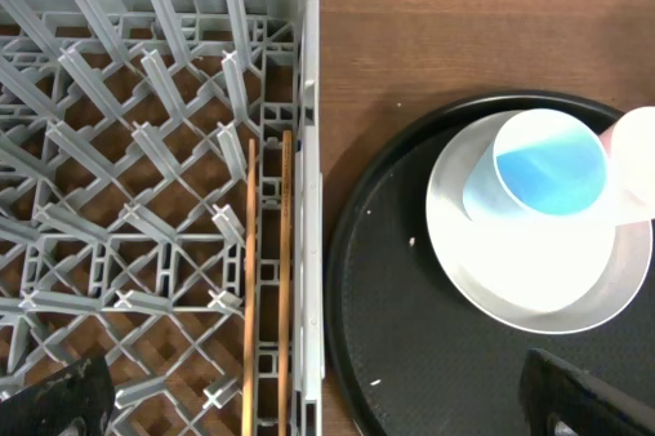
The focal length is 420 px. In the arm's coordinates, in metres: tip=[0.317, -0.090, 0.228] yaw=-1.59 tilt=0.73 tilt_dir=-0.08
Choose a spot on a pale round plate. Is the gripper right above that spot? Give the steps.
Pale round plate: at (552, 277)
Where the gripper would land: (304, 357)
Offset right in the image ~ 0.205 m
Offset up in the image ~ 0.060 m
Image right, in the arm's axes = (cos(yaw), sin(yaw)) = (cos(-1.59), sin(-1.59)) = (-0.019, -1.000)
Image up, in the arm's axes = (-sin(yaw), cos(yaw)) = (1.000, -0.019)
Move = offset right * image right + offset up * image up = 0.205 * (-0.019, -1.000) + 0.060 * (1.000, -0.019) = (0.056, -0.206) m
New position = tip + move = (0.317, -0.090) + (0.056, -0.206) = (0.373, -0.296) m
Length of the move = sqrt(0.056**2 + (-0.206)**2) = 0.213 m
Lined up (within 0.02 m)? 0.213 >= 0.02, so no
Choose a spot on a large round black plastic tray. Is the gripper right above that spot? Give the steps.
Large round black plastic tray: at (428, 359)
Where the gripper would land: (304, 357)
Offset right in the image ~ 0.098 m
Offset up in the image ~ -0.003 m
Image right, in the arm's axes = (cos(yaw), sin(yaw)) = (cos(-1.59), sin(-1.59)) = (-0.019, -1.000)
Image up, in the arm's axes = (-sin(yaw), cos(yaw)) = (1.000, -0.019)
Move = offset right * image right + offset up * image up = 0.098 * (-0.019, -1.000) + (-0.003) * (1.000, -0.019) = (-0.005, -0.098) m
New position = tip + move = (0.317, -0.090) + (-0.005, -0.098) = (0.312, -0.188) m
Length of the move = sqrt((-0.005)**2 + (-0.098)**2) = 0.098 m
Lined up (within 0.02 m)? 0.098 >= 0.02, so no
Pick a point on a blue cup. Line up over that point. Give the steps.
Blue cup: at (538, 179)
Where the gripper would land: (304, 357)
Offset right in the image ~ 0.172 m
Offset up in the image ~ 0.124 m
Image right, in the arm's axes = (cos(yaw), sin(yaw)) = (cos(-1.59), sin(-1.59)) = (-0.019, -1.000)
Image up, in the arm's axes = (-sin(yaw), cos(yaw)) = (1.000, -0.019)
Move = offset right * image right + offset up * image up = 0.172 * (-0.019, -1.000) + 0.124 * (1.000, -0.019) = (0.121, -0.174) m
New position = tip + move = (0.317, -0.090) + (0.121, -0.174) = (0.438, -0.264) m
Length of the move = sqrt(0.121**2 + (-0.174)**2) = 0.212 m
Lined up before the move (within 0.02 m)? 0.212 >= 0.02, so no
